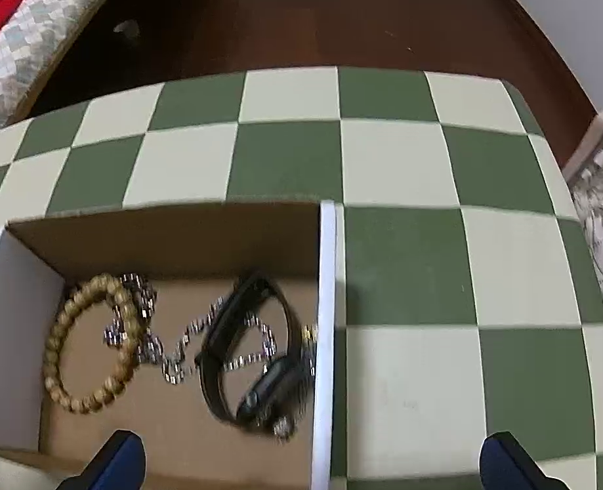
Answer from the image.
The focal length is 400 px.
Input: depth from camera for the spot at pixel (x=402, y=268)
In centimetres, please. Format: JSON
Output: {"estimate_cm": 23.1}
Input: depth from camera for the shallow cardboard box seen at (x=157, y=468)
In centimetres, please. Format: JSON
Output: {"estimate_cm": 18.1}
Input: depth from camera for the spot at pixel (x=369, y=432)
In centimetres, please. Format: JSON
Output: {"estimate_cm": 18.6}
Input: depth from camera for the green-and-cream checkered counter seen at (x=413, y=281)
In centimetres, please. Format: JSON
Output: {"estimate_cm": 22.7}
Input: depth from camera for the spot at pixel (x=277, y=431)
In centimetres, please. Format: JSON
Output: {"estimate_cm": 18.5}
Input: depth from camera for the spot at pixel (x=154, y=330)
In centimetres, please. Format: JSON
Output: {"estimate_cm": 21.9}
